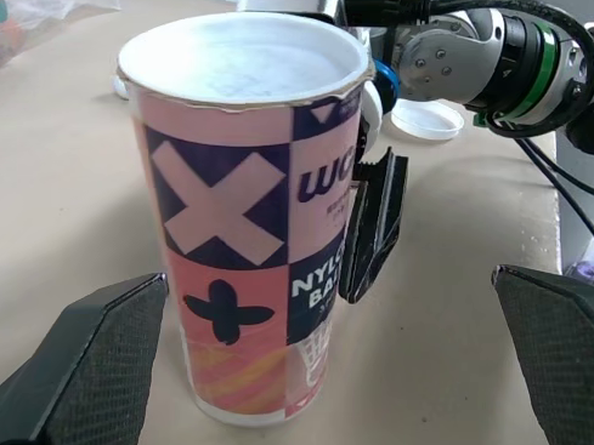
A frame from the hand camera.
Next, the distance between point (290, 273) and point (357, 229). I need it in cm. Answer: Around 5.4 centimetres
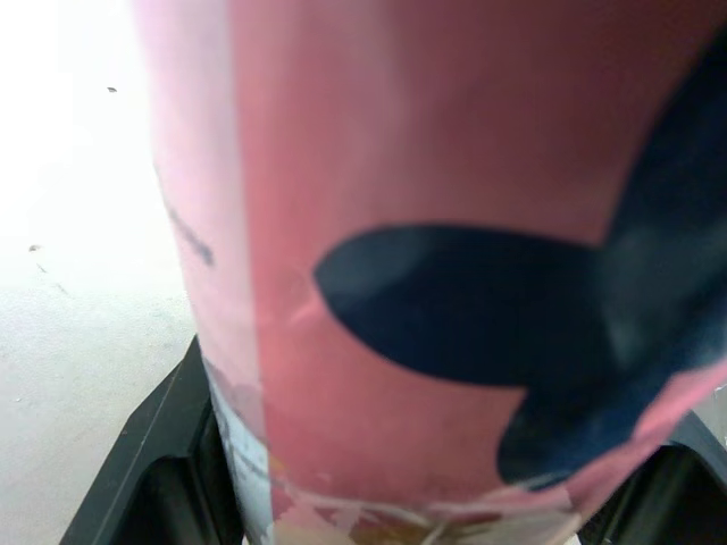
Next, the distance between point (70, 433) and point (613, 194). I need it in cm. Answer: Around 12.4 centimetres
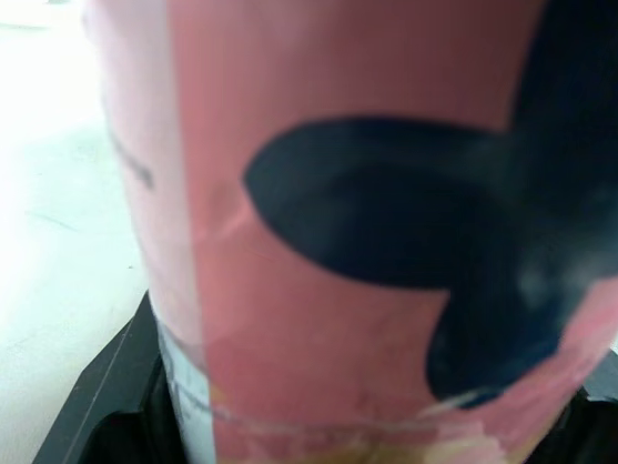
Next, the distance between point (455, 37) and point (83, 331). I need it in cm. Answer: Around 10.1 centimetres
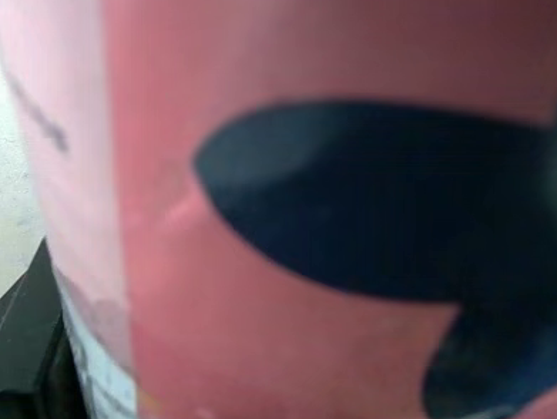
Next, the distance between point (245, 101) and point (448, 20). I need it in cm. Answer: Around 1.7 centimetres
